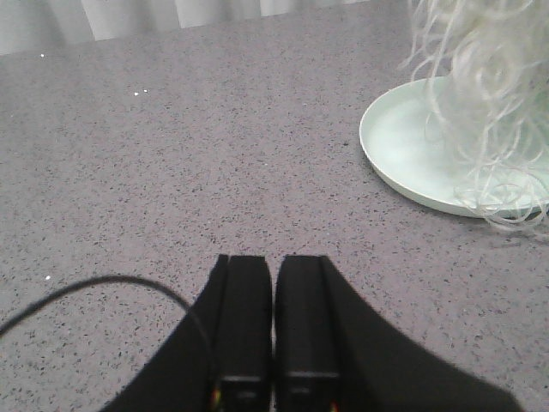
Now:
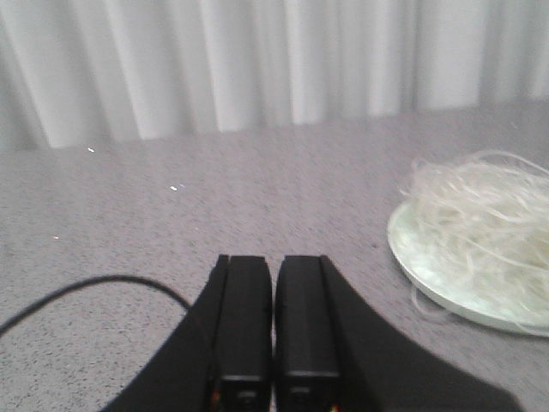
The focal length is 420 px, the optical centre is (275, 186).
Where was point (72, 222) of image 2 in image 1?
[31, 135]
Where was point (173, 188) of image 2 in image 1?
[135, 93]
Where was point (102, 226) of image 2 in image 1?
[64, 137]
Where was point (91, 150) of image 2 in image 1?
[42, 55]
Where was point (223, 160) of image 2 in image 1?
[187, 61]
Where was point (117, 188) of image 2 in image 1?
[75, 96]
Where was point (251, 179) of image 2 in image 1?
[218, 80]
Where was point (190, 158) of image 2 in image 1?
[151, 59]
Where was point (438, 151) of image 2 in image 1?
[414, 40]
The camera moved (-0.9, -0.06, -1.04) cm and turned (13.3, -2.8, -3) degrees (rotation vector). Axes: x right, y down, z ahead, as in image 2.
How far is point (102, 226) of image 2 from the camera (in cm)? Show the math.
In image 1: (64, 137)
Lens distortion: small
With the camera's turn undone = (64, 137) rotated by (-13.3, 2.8, 3) degrees = (90, 225)
Shift in x = 90 − 102 = -12 px
Pixels from centre = 90 − 275 = -185 px
Depth = (focal length × move right − pixels from centre × move ahead) / shift = (420 × (-0.9) − (-185) × (-1.04)) / (-12) = (-378 − 192.4) / (-12) = -570.4 / (-12) = 47.5 cm
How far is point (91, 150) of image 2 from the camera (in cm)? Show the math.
In image 1: (42, 55)
Lens distortion: small
With the camera's turn undone = (42, 55) rotated by (-13.3, 2.8, 3) degrees = (82, 148)
Shift in x = 82 − 91 = -9 px, too small to triangulate
Depth ≈ 68.8 cm
